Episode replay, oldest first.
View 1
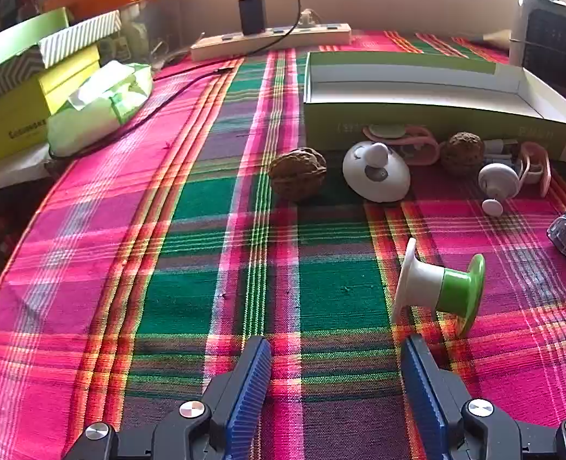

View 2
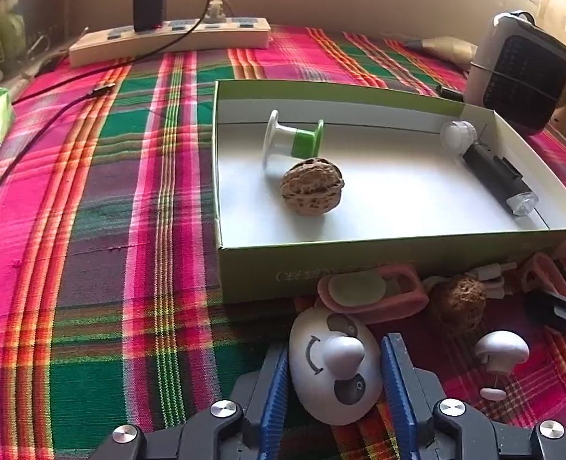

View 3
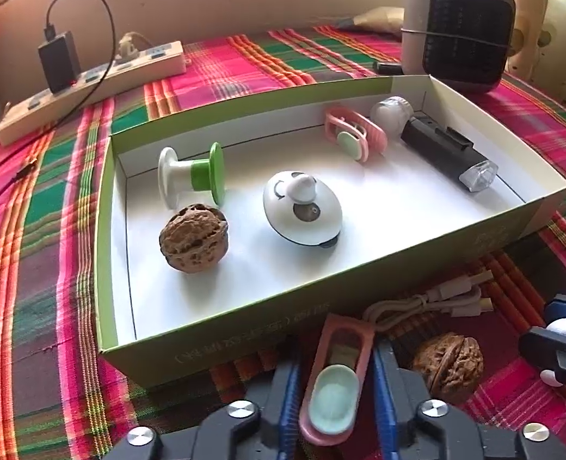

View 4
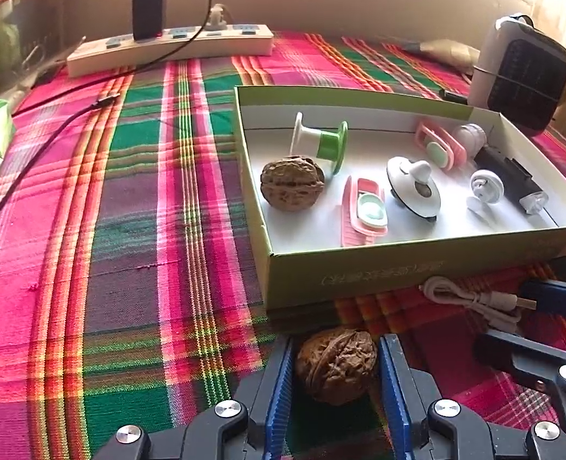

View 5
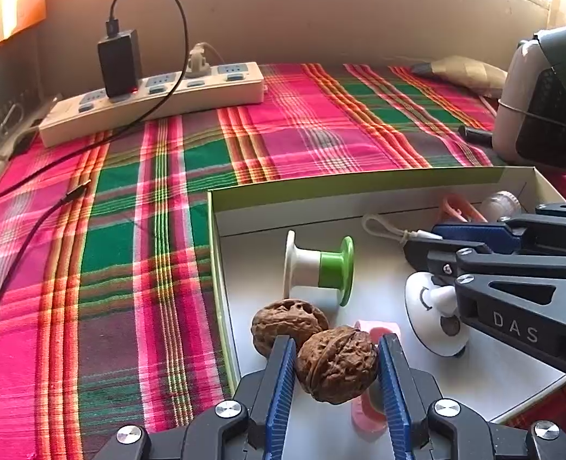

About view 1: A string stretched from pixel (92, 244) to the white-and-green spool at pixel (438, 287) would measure 0.20 metres.
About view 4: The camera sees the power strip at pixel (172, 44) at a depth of 0.33 metres.
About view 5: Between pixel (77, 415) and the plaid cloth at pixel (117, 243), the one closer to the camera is pixel (77, 415).
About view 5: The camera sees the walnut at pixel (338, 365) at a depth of 0.10 metres.
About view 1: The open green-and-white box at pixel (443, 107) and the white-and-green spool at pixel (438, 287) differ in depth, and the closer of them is the white-and-green spool.
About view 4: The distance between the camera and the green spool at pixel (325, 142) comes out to 0.19 metres.
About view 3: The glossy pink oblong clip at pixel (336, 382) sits 0.10 metres from the camera.
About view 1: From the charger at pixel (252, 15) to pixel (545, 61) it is 0.43 metres.
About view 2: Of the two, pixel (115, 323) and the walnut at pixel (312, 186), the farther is the walnut at pixel (312, 186).
